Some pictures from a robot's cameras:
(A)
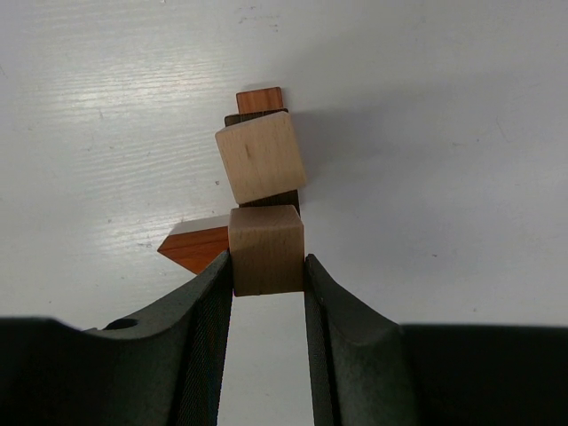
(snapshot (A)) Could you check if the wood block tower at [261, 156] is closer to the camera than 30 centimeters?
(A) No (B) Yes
(B)
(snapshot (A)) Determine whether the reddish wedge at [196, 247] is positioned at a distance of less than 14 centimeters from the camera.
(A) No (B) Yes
(A)
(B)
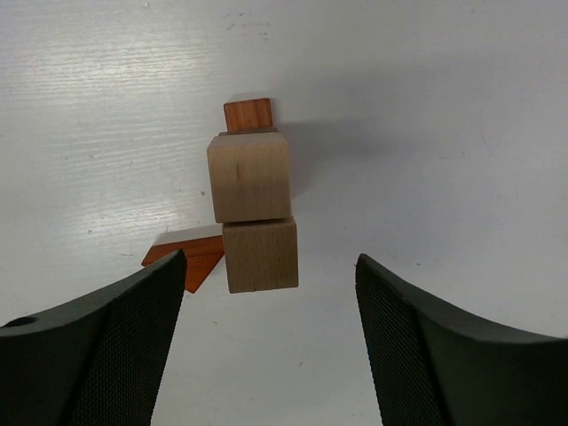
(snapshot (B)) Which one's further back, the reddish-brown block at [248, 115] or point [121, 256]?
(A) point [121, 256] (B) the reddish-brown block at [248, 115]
(A)
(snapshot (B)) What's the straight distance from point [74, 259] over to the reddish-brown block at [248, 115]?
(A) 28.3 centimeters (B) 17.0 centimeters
(B)
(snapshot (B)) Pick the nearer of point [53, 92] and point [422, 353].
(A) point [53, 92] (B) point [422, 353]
(B)
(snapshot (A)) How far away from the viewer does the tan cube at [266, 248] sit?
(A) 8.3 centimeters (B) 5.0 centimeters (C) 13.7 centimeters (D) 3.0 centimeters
(C)
